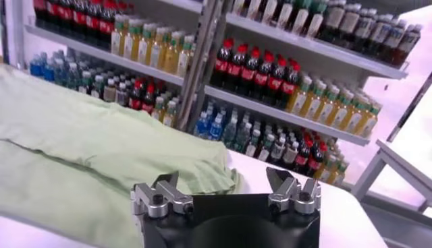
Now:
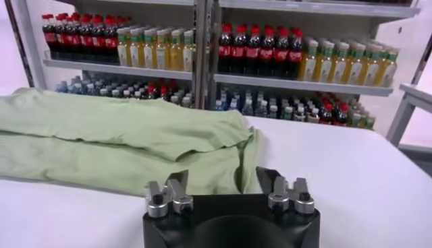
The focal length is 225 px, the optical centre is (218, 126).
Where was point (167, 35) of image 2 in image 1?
[166, 34]
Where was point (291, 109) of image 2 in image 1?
[273, 137]
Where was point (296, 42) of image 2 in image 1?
[292, 75]
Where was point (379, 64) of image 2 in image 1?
[362, 115]
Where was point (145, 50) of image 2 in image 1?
[140, 44]
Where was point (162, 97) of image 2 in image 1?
[147, 95]
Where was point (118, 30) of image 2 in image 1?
[116, 16]
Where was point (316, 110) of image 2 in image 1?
[297, 144]
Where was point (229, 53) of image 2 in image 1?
[225, 69]
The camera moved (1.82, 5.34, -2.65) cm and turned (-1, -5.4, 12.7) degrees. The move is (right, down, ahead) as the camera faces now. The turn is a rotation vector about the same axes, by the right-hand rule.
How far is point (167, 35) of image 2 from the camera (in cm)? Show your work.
Match in image 1: (166, 34)
Lens distortion: small
Corrected for the turn = (166, 34) rotated by (1, 5.4, -12.7) degrees = (169, 43)
Parallax in y = 43 − 35 = 8 px, too small to triangulate
Depth by eye ≈ 116.0 cm
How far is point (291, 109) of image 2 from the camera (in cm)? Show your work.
Match in image 1: (273, 137)
Lens distortion: small
Corrected for the turn = (273, 137) rotated by (1, 5.4, -12.7) degrees = (297, 118)
Parallax in y = 118 − 109 = 9 px, too small to triangulate
Depth by eye ≈ 118.6 cm
